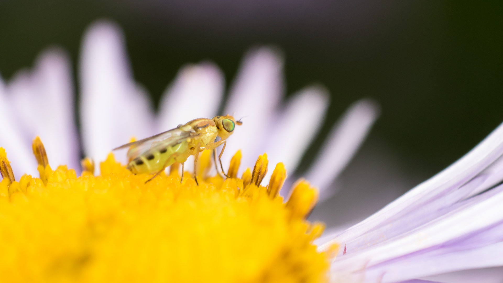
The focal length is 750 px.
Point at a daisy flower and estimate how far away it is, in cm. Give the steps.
Position in the image: (214, 208)
Endpoints: (0, 155), (500, 222)
Size in pixels = √((500 - 0)² + (222 - 155)²) = 504 px
Physical size ≈ 1.5 cm
Depth = focal length × physical size / size in pixels = 750 × 1.5 / 504 = 2.2 cm
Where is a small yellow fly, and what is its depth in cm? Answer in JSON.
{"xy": [179, 145], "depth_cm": 2.4}
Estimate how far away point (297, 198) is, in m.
0.02
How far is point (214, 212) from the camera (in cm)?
2.1
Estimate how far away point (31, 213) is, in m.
0.02
